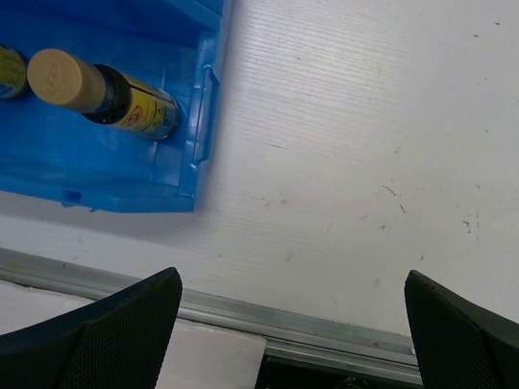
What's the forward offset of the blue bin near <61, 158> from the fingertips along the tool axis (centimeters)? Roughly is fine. 19 centimeters more.
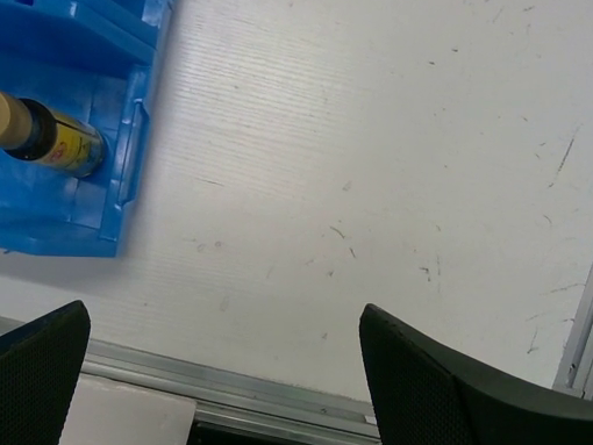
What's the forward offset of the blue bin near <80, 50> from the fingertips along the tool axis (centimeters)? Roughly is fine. 23 centimeters more.
